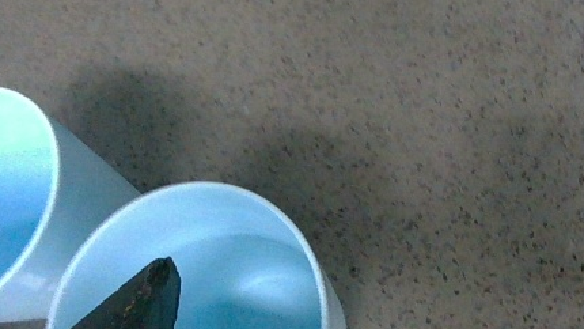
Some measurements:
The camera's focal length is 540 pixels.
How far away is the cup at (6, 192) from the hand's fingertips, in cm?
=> About 18.5 centimetres.
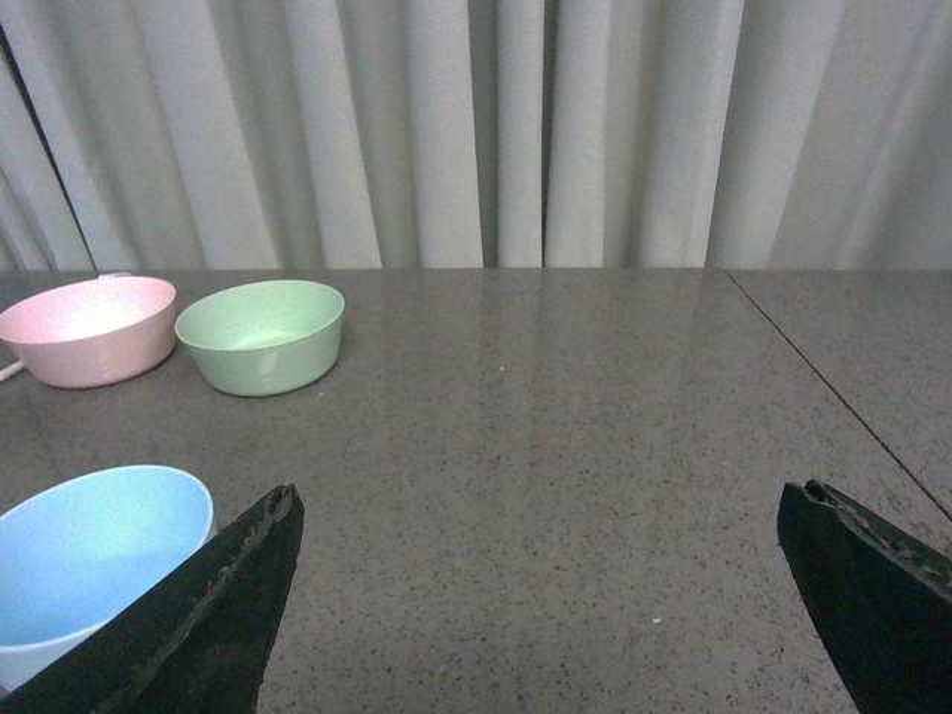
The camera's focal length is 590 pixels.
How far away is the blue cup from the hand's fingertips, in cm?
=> About 21.4 centimetres.
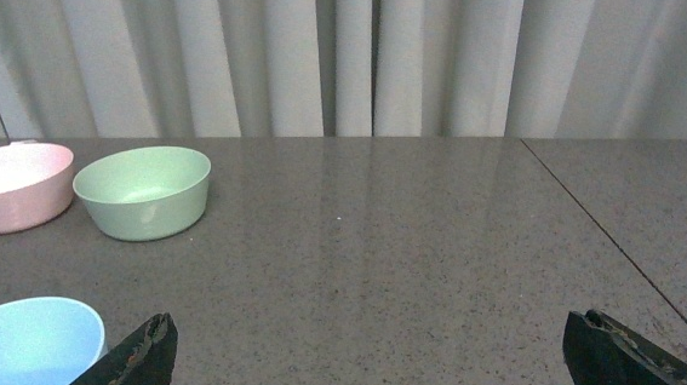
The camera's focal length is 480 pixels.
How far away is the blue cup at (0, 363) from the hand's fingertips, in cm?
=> About 21.4 centimetres.
